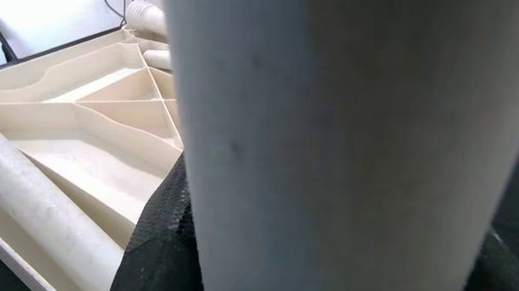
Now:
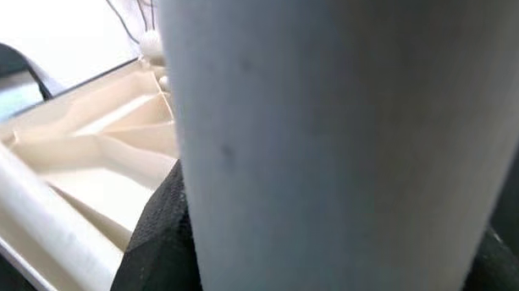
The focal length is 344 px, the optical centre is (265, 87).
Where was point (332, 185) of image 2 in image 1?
[426, 187]
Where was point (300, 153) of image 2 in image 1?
[402, 155]
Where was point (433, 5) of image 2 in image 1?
out of view
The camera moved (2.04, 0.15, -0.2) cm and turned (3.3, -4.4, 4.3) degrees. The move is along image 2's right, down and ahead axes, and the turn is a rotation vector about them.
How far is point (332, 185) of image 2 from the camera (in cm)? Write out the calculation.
Match in image 1: (426, 187)
Lens distortion: small
Without the rotation = (426, 187) rotated by (-3.3, 4.4, -4.3) degrees = (471, 199)
Shift in x = 471 - 332 = 139 px
Pixels from centre = 471 - 265 = 206 px
Depth = (focal length * move right - pixels from centre * move ahead) / shift = (344 * 2.04 - 206 * (-0.2)) / 139 = (701.76 - (-41.2)) / 139 = 742.96 / 139 = 5.3 cm
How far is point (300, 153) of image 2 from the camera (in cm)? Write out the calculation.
Match in image 1: (402, 155)
Lens distortion: small
Without the rotation = (402, 155) rotated by (-3.3, 4.4, -4.3) degrees = (441, 167)
Shift in x = 441 - 300 = 141 px
Pixels from centre = 441 - 265 = 176 px
Depth = (focal length * move right - pixels from centre * move ahead) / shift = (344 * 2.04 - 176 * (-0.2)) / 141 = (701.76 - (-35.2)) / 141 = 736.96 / 141 = 5.2 cm
